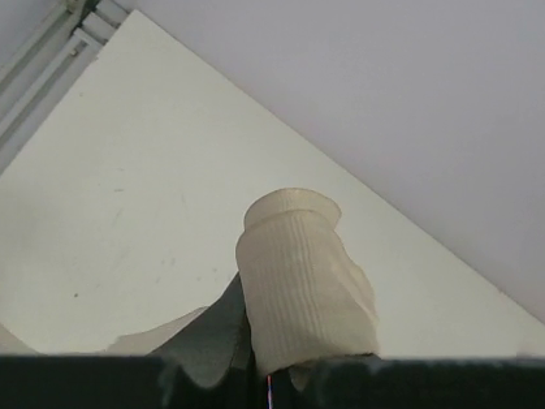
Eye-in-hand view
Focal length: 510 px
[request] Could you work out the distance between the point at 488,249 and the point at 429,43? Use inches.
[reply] approx. 14.5 in
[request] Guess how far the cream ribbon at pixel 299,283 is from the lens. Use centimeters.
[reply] approx. 9.7 cm
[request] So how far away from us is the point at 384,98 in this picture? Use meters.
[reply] approx. 0.584 m
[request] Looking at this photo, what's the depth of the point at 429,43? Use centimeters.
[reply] approx. 50.3 cm
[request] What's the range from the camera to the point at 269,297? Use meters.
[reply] approx. 0.097 m
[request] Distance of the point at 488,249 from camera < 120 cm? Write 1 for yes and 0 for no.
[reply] 1
